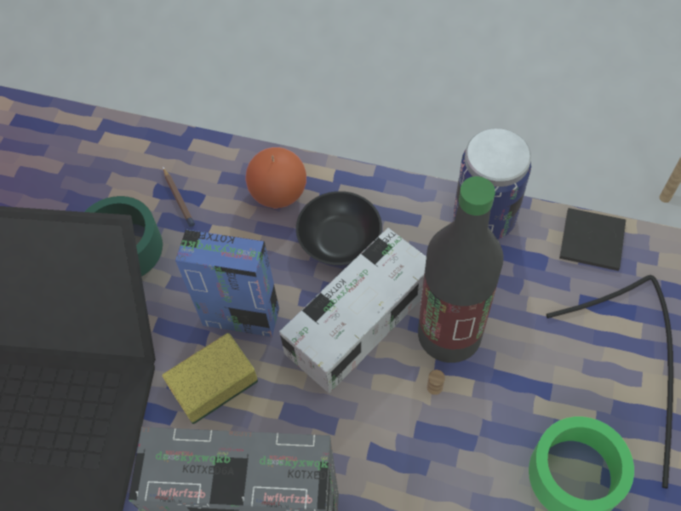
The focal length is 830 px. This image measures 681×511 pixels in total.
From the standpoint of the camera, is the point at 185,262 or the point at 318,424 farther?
the point at 318,424

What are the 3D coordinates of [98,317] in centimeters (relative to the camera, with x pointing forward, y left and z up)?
(92.9, 27.1, -6.9)

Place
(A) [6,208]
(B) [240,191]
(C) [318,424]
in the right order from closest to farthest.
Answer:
(A) [6,208] < (C) [318,424] < (B) [240,191]

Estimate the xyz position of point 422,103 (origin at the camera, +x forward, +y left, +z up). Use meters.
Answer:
(2.181, -0.216, 0.400)

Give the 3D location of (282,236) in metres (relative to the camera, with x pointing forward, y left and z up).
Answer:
(1.059, 0.074, 0.024)

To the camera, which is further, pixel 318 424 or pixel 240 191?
pixel 240 191

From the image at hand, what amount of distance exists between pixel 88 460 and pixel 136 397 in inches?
3.34

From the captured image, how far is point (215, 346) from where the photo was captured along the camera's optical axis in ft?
3.100

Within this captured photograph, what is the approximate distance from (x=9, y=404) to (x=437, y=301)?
0.502 m

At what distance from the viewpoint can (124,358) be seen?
965 mm

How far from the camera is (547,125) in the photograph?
2.131 metres

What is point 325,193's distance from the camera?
3.457ft

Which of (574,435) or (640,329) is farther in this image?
(640,329)

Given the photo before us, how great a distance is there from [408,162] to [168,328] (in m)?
1.196

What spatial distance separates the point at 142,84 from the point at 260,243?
151.9 cm

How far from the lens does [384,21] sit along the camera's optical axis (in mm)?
2330

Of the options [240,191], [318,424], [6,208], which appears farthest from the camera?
[240,191]

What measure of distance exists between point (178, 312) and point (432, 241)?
0.355 metres

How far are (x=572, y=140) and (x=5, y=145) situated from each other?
4.689 ft

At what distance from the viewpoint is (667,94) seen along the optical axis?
2169mm

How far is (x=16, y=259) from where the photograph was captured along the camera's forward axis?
2.923ft

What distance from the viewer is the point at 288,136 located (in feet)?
7.025

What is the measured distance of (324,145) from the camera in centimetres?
212.4
